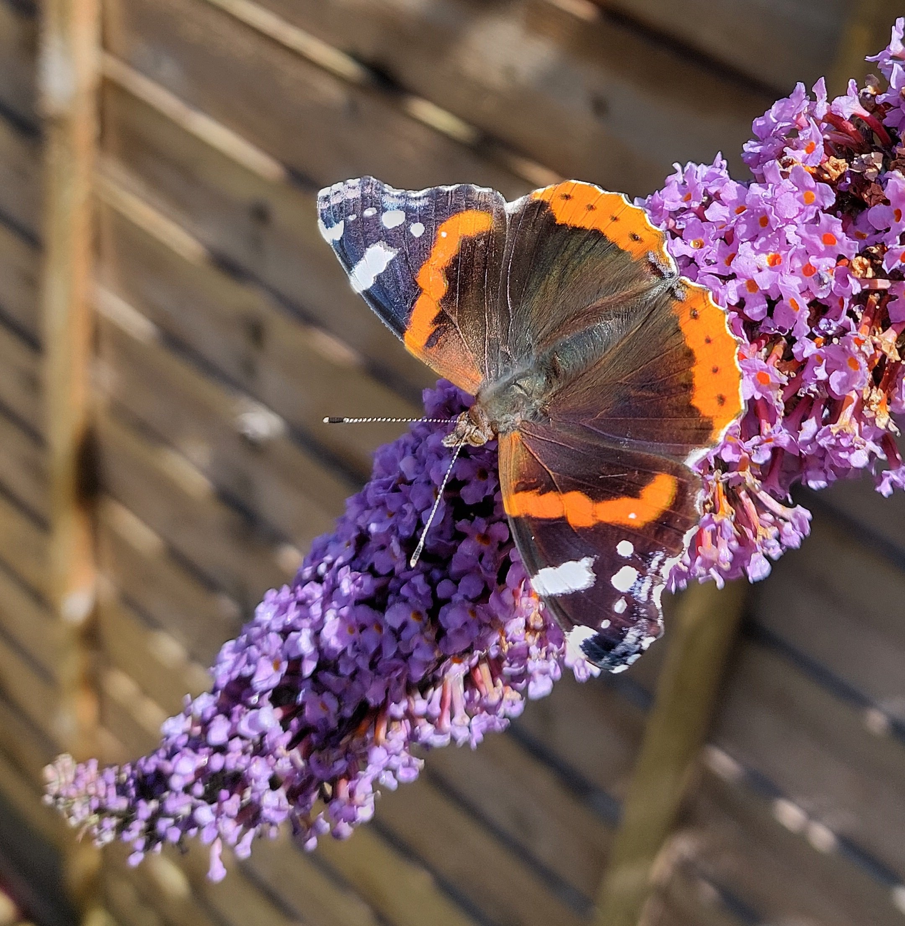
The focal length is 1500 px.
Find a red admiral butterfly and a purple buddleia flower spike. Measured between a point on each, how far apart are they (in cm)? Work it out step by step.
Red admiral butterfly: at (558, 377), depth ≈ 18.0 cm
Purple buddleia flower spike: at (344, 669), depth ≈ 15.8 cm
Gap across the image ≈ 4.0 cm
Depth gap = 18.0 - 15.8 = 2.2 cm
Straight-line distance = √(gap across the image² + depth gap²) = √(4.0² + 2.2²) = 4.6 cm
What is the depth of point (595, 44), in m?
0.204
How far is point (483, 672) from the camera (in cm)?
16.2
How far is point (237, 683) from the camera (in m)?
0.163
